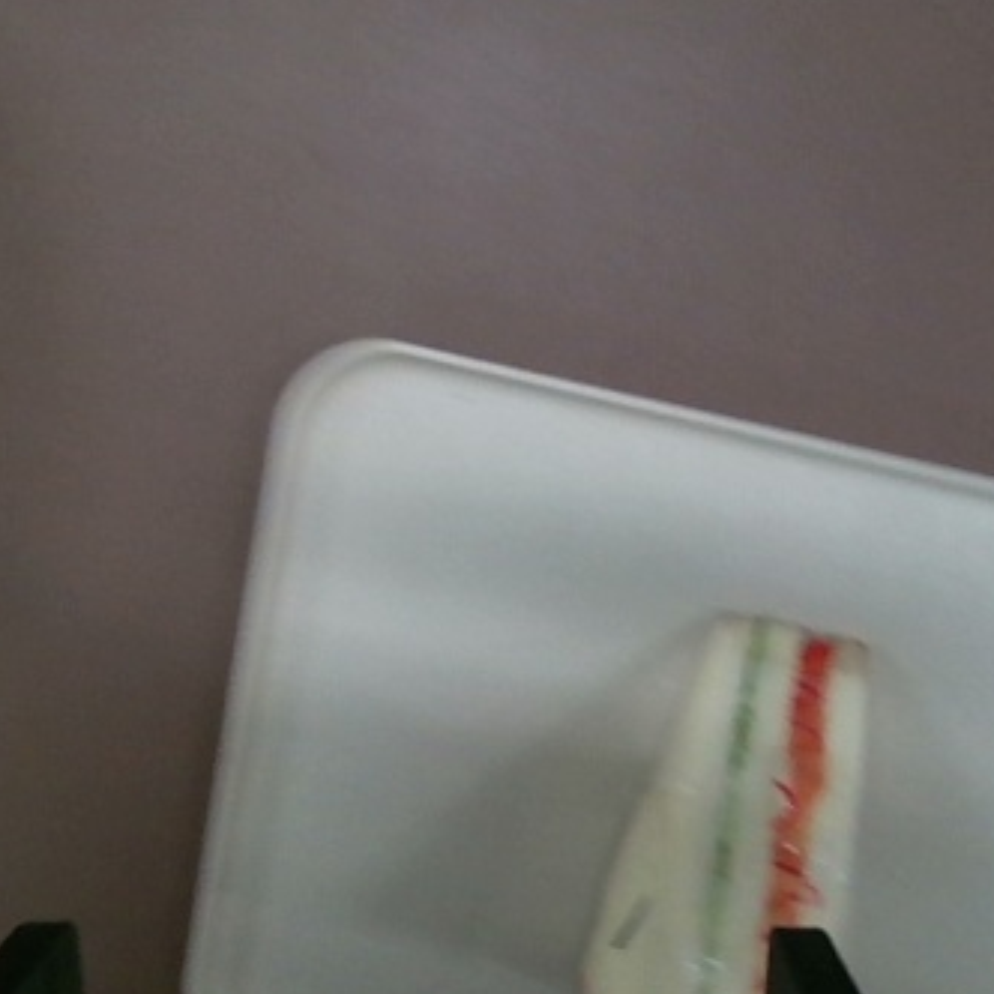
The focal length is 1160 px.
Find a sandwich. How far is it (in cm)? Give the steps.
Position in the image: (738, 839)
Edges: (628, 821), (841, 909)
Span in pixels = sqrt((841 - 628)^2 + (909 - 821)^2) = 230 px
Physical span: about 7.4 cm
Distance = focal length * physical span / span in pixels = 1160 * 7.4 / 230 = 37.3 cm
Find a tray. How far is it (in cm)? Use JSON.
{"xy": [456, 615], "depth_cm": 37.9}
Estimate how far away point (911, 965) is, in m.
0.40
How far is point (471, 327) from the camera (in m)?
0.36
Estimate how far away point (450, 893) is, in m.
0.40
